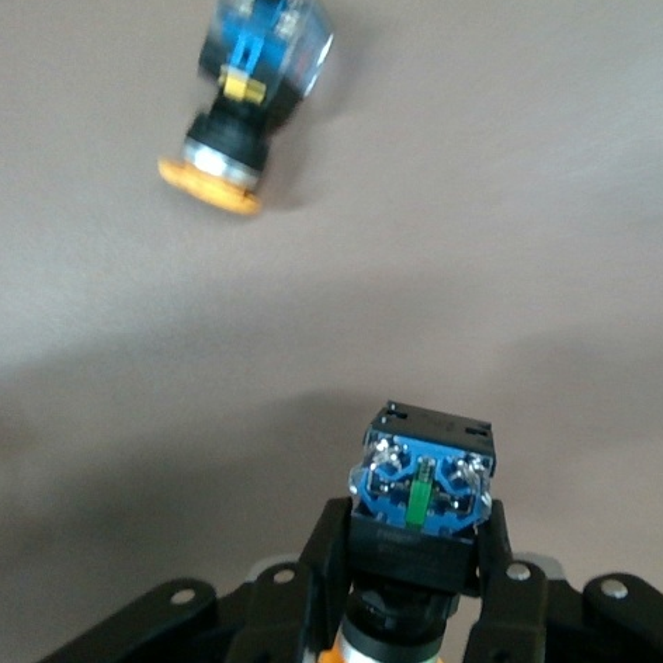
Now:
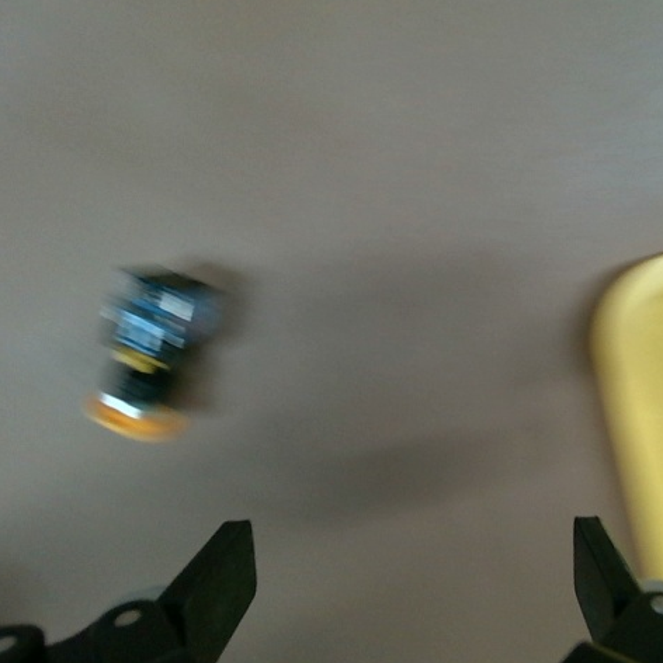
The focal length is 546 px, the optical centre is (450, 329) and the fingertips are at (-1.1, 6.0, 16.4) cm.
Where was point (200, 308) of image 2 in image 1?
[311, 32]
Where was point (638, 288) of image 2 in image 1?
out of view
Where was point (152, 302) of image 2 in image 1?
[267, 13]
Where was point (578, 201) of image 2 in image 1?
out of view
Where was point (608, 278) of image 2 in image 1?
out of view
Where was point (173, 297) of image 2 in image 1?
[288, 7]
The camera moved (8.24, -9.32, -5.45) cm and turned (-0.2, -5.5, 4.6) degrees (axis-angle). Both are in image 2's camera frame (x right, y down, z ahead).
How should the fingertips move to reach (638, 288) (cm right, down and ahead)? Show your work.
In image 1: out of view, so can't triangulate
Estimated depth ≈ 24.6 cm
Right of the camera = (x − centre x) × depth ÷ focal length = (638 − 450) × 24.6 ÷ 546 = 8.5 cm
Down from the camera = (y − centre y) × depth ÷ focal length = (288 − 329) × 24.6 ÷ 546 = -1.8 cm
Offset = (right, down, depth) − fingertips = (8.5, -1.8, 24.6) − (-1.1, 6.0, 16.4) = (9.6, -7.8, 8.2) cm
Between the fingers? no
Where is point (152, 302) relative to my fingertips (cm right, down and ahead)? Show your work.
In image 1: (267, 13)
Lens distortion: small
With the camera's turn undone = (267, 13) rotated by (0.2, 5.5, -4.6) degrees = (299, 33)
Disparity in y = 33 − 302 = -269 px
Pixels from centre = 33 − 329 = -296 px
Depth = (focal length × move down − pixels from centre × move ahead) ÷ disparity = (546 × (-9.32) − (-296) × (-5.45)) ÷ (-269) = (-5088.72 − 1613.2) ÷ (-269) = -6701.92 ÷ (-269) = 24.9 cm
Right of the camera = (x − centre x) × depth ÷ focal length = (152 − 450) × 24.9 ÷ 546 = -13.6 cm
Down from the camera = (y − centre y) × depth ÷ focal length = (302 − 329) × 24.9 ÷ 546 = -1.2 cm
Offset = (right, down, depth) − fingertips = (-13.6, -1.2, 24.9) − (-1.1, 6.0, 16.4) = (-12.5, -7.2, 8.5) cm
Between the fingers? no
